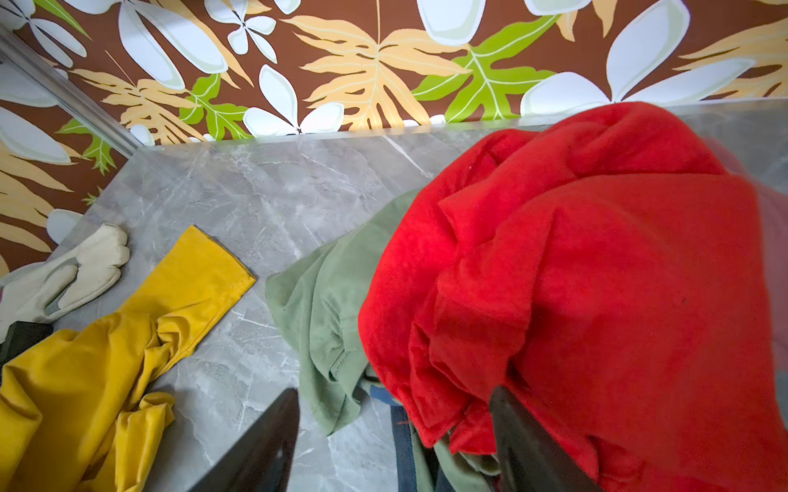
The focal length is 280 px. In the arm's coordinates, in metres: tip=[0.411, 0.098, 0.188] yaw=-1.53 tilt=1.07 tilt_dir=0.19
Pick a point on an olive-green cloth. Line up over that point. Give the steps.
Olive-green cloth: pixel (328, 298)
Spot straight below the gripper: (426, 416)
Gap right in the picture ≈ -0.073 m
Gap up in the picture ≈ 0.077 m
Picture right, in the arm's axes = (cos(yaw), sin(yaw)) = (cos(-1.53), sin(-1.53)) = (0.041, -0.999)
Picture up, in the arm's axes = (-sin(yaw), cos(yaw)) = (0.999, 0.041)
Move = gap right × picture right + gap up × picture up = -0.073 × (0.041, -0.999) + 0.077 × (0.999, 0.041) = (0.074, 0.076) m
New position = tip + move = (0.411, 0.098) + (0.074, 0.076) = (0.485, 0.174) m
Distance to move = √(0.074² + 0.076²) = 0.106 m
Lined up before moving (within 0.02 m)? 0.106 ≥ 0.02, so no
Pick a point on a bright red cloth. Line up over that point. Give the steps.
Bright red cloth: pixel (597, 277)
Spot straight below the gripper: (426, 416)
Gap right in the picture ≈ 0.085 m
Gap up in the picture ≈ 0.042 m
Picture right, in the arm's axes = (cos(yaw), sin(yaw)) = (cos(-1.53), sin(-1.53)) = (0.041, -0.999)
Picture up, in the arm's axes = (-sin(yaw), cos(yaw)) = (0.999, 0.041)
Move = gap right × picture right + gap up × picture up = 0.085 × (0.041, -0.999) + 0.042 × (0.999, 0.041) = (0.045, -0.083) m
New position = tip + move = (0.411, 0.098) + (0.045, -0.083) = (0.456, 0.015) m
Distance to move = √(0.045² + (-0.083)²) = 0.094 m
Lined up before moving (within 0.02 m)? 0.094 ≥ 0.02, so no
